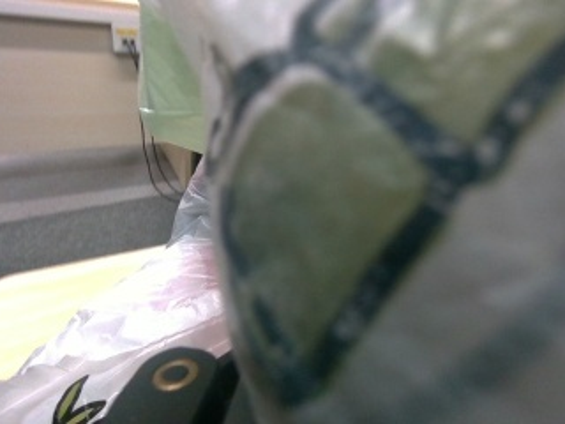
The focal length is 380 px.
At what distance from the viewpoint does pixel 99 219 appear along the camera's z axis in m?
1.50

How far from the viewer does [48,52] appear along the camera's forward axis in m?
1.24

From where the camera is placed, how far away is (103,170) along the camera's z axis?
1757mm

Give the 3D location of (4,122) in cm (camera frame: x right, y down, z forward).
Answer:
(-88.5, -28.6, 130.9)

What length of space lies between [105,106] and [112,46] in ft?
0.68

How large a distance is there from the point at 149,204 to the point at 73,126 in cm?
39.4

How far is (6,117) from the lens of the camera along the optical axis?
1301mm

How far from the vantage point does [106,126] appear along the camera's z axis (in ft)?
4.69

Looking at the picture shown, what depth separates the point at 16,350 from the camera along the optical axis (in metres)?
0.36

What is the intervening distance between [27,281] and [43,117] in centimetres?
112.9

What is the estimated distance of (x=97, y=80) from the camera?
1.33 meters

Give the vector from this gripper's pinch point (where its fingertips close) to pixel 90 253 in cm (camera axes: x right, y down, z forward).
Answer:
(-66.4, 13.3, 124.7)

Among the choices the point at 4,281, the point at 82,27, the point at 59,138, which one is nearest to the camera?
the point at 4,281

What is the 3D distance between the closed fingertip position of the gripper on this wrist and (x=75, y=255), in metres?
1.42

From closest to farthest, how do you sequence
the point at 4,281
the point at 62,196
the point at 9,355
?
the point at 9,355 → the point at 4,281 → the point at 62,196

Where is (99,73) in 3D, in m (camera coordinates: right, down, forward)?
(-0.598, -0.458, 1.320)

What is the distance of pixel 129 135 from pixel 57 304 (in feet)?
3.92

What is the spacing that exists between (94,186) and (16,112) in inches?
16.82

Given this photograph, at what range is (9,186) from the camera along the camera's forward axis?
1.59m

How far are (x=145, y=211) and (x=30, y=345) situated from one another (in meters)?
1.26

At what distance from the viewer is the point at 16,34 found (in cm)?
118.3

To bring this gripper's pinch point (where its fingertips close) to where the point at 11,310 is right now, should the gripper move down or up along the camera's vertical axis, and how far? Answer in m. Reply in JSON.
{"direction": "down", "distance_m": 0.086}

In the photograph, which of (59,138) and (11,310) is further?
(59,138)

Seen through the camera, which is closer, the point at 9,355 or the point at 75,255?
the point at 9,355

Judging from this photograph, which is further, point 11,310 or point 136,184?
point 136,184

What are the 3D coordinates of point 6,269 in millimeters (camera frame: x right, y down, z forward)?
(-846, 177, 1258)
